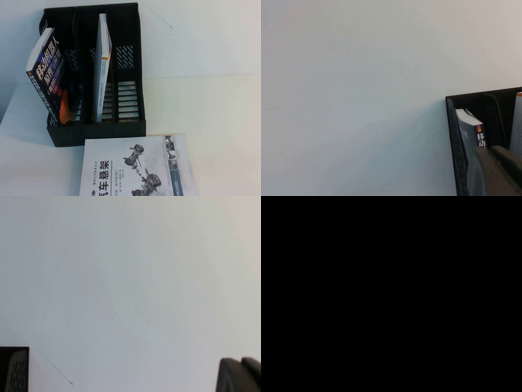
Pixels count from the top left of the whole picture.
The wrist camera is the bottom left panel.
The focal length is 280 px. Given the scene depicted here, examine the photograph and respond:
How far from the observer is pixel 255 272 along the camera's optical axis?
0.577 meters

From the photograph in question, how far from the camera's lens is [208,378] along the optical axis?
22.91 inches

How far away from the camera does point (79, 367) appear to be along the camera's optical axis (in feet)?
1.941

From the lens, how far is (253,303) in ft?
1.894

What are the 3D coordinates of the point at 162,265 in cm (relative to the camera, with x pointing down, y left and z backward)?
(-6.0, -6.7, -58.4)

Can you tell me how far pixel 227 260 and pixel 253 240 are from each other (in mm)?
65

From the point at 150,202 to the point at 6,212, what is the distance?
0.298 m

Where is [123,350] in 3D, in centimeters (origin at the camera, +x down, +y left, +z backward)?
(12.0, 1.5, -58.9)

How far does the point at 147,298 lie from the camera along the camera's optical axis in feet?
1.925

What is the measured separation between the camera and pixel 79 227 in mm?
589

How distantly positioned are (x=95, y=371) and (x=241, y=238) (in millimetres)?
406

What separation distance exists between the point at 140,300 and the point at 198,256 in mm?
150

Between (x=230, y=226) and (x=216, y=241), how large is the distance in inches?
1.57

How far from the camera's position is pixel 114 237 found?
0.588m

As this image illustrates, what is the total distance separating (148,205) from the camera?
584mm

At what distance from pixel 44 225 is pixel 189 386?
0.448m

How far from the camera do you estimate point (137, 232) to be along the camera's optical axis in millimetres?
586

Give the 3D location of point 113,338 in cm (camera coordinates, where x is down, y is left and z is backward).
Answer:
(9.3, 3.6, -58.9)
